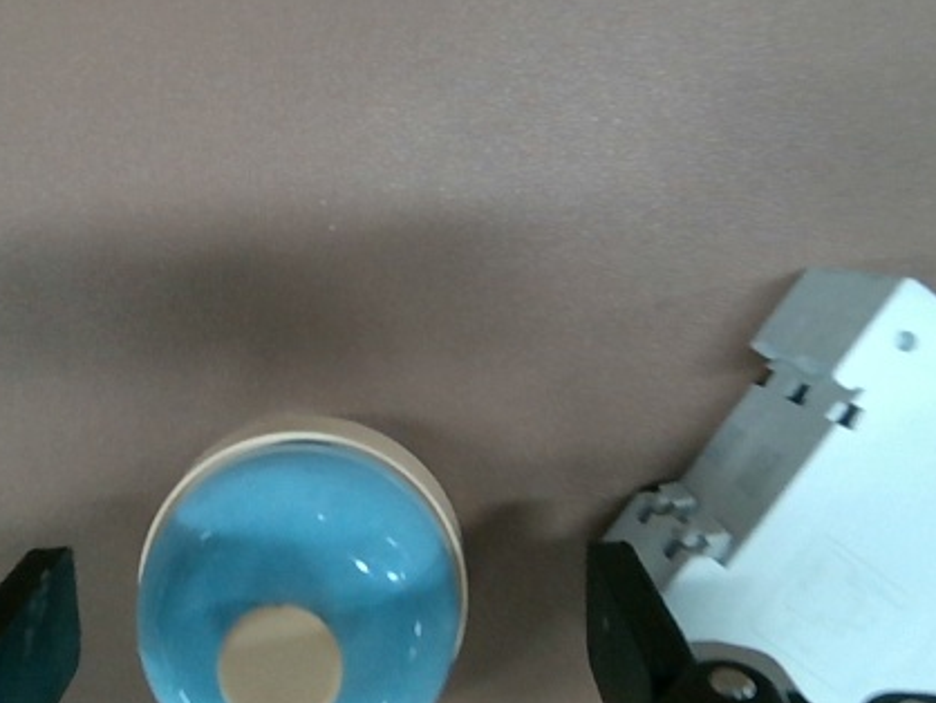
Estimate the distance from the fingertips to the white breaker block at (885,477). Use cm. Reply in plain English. The distance separating the white breaker block at (885,477) from the fingertips is 9.7 centimeters.
